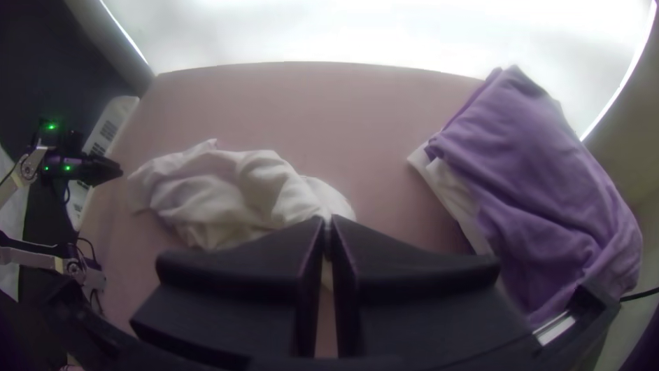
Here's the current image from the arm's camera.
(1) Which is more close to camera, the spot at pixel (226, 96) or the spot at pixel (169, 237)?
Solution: spot at pixel (169, 237)
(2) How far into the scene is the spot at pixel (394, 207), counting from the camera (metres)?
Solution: 0.317
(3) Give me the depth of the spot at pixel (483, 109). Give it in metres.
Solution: 0.198
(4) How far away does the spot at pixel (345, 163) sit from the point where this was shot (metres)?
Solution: 0.358
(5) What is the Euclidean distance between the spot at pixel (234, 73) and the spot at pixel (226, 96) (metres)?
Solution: 0.082
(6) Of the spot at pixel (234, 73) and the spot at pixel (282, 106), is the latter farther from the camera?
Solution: No.
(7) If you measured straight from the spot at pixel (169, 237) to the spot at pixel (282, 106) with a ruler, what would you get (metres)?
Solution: 0.331
